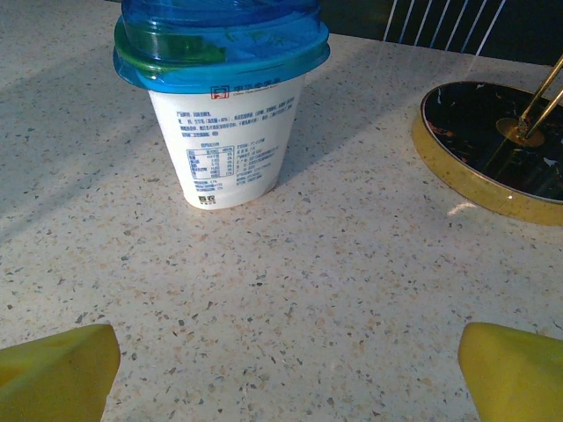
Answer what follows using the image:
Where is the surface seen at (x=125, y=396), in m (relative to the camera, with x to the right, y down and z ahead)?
(-0.066, 0.076, 0.143)

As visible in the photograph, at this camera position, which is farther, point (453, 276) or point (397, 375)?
point (453, 276)

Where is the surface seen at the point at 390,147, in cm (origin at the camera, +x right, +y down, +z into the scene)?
(8.5, -5.4, 27.3)

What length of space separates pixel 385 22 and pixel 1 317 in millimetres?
437

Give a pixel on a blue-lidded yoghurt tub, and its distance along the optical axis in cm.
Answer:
(224, 115), 15.3 cm

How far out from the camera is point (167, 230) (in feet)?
0.659

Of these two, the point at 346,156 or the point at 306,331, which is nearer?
the point at 306,331

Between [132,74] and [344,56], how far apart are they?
0.294m

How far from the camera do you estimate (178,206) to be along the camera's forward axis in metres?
0.214

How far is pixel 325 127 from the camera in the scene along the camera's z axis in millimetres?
283

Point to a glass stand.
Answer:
[493, 149]

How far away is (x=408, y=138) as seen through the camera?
0.928ft

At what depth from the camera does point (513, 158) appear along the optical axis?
249mm

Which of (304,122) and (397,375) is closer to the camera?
(397,375)

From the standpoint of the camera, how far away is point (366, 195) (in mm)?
235

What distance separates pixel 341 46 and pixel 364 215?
0.258 meters

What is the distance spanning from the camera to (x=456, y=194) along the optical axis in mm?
243

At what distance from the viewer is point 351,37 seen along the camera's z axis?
16.18 inches

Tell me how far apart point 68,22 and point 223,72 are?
0.354m
